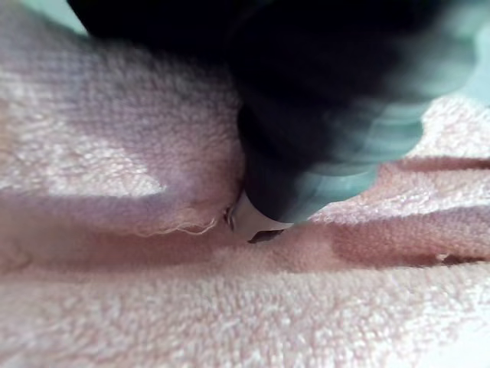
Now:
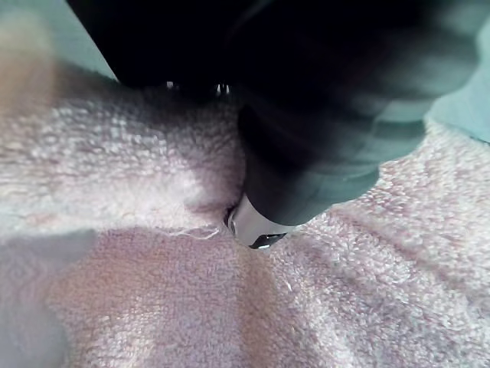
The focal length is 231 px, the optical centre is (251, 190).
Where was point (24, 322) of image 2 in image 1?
out of view
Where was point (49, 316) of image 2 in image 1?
out of view
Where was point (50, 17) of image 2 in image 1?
out of view
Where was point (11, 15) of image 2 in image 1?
out of view
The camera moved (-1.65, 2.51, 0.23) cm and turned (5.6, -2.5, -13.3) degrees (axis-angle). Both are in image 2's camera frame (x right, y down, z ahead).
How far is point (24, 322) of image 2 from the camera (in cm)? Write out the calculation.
Same point in image 1: out of view, so can't triangulate
Depth by eye: about 11.7 cm
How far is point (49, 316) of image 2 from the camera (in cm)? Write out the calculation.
Same point in image 1: out of view, so can't triangulate
Depth by eye: about 12.0 cm
